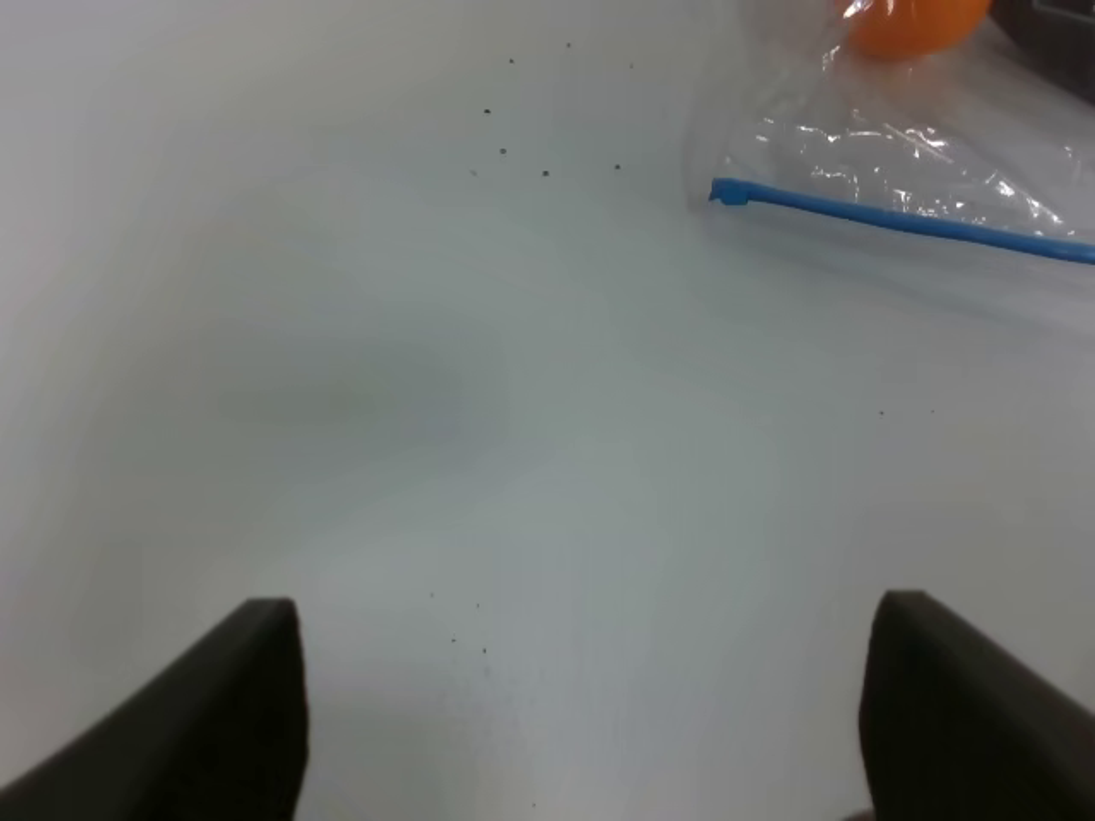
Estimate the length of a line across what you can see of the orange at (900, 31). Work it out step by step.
Physical span ~ 6.0 cm
Opposite edges: (849, 31), (972, 31)
Span in pixels = 972 - 849 = 123 px
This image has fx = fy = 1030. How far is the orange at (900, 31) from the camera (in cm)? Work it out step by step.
Distance = focal length * physical span / span in pixels = 1030 * 6.0 / 123 = 50.2 cm
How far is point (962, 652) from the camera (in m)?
0.104
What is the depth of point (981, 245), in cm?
47.7
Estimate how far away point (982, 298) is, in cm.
46.2
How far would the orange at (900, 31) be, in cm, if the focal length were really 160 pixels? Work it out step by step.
Distance = focal length * physical span / span in pixels = 160 * 6.0 / 123 = 7.8 cm
